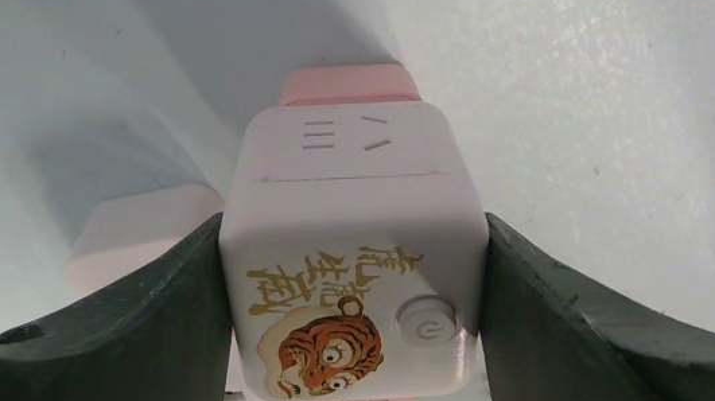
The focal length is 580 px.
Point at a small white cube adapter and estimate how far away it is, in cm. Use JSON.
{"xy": [356, 230], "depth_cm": 11.6}
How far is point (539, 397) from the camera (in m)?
0.10
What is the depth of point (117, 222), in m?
0.19
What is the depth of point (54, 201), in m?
0.21
